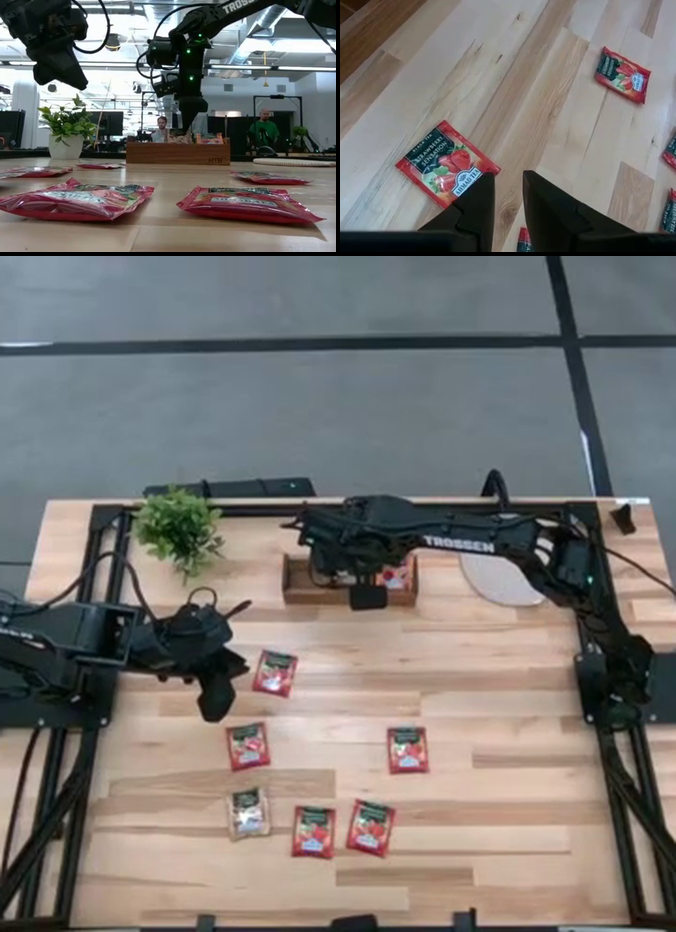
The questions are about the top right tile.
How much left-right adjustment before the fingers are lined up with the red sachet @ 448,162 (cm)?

4.8 left

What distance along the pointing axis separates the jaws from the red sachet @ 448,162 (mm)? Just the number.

121

